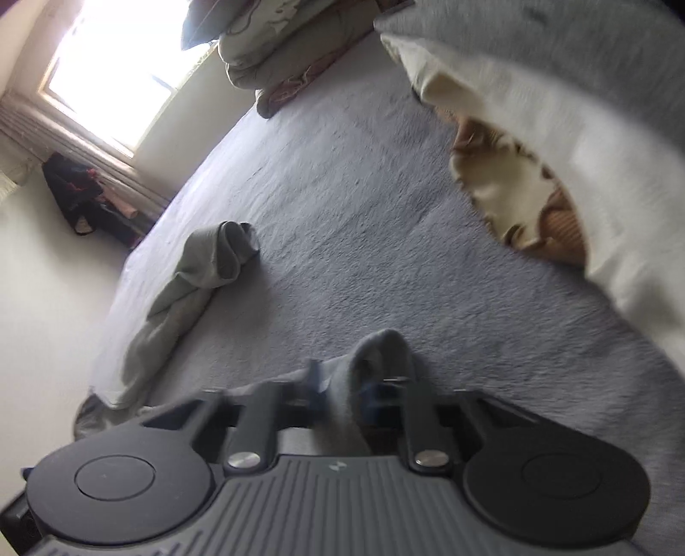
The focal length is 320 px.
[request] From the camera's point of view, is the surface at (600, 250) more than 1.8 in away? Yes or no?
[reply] yes
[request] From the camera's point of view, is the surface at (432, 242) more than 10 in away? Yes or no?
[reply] no
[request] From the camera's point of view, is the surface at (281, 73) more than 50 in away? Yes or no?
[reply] no
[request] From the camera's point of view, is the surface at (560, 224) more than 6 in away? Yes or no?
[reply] no
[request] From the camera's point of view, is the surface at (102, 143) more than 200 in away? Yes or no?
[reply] no
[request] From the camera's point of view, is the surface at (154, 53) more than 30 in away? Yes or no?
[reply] yes
